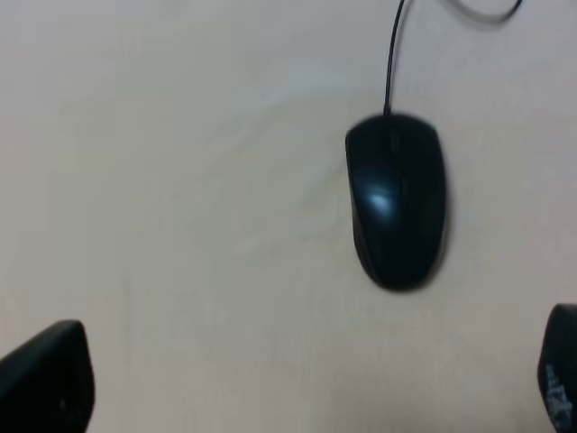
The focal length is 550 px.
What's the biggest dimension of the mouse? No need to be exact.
4 inches.

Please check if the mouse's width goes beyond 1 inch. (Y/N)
Y.

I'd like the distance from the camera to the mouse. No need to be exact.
13 inches.

